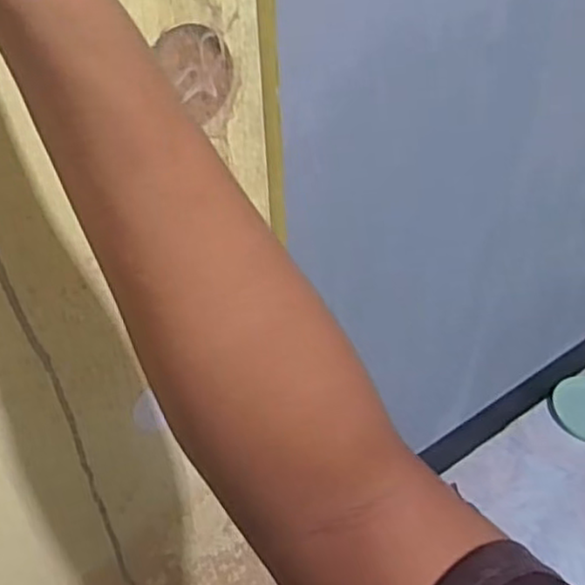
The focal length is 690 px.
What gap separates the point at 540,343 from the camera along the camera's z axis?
53.73 inches

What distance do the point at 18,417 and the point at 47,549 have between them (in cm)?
12.6

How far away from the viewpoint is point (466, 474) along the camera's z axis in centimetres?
141.3

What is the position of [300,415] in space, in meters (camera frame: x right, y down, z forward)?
(0.003, 0.052, 0.291)

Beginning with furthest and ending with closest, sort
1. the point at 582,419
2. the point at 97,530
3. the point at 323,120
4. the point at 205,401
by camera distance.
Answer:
1. the point at 582,419
2. the point at 323,120
3. the point at 97,530
4. the point at 205,401

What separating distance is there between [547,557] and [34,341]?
1182 mm

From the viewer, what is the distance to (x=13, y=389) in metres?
0.416

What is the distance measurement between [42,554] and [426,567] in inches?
12.51

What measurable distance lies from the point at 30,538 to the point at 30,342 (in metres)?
0.159

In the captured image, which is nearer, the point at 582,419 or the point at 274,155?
the point at 274,155

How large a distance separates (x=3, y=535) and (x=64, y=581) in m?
0.081

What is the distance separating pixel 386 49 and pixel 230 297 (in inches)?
18.76

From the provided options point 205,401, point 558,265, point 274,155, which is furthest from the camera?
point 558,265

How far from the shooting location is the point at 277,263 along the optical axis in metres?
0.293

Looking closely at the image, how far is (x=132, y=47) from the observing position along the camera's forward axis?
232mm

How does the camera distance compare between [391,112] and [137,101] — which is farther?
[391,112]

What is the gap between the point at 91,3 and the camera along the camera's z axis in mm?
223

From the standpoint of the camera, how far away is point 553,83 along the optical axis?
87.0 centimetres

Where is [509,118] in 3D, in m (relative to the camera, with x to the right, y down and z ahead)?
(0.277, -0.223, 0.869)

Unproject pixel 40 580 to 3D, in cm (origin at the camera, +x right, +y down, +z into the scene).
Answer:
(-18.1, 20.7, 50.5)

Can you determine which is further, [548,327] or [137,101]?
[548,327]

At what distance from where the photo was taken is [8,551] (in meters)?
0.473

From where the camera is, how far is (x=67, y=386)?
438 mm
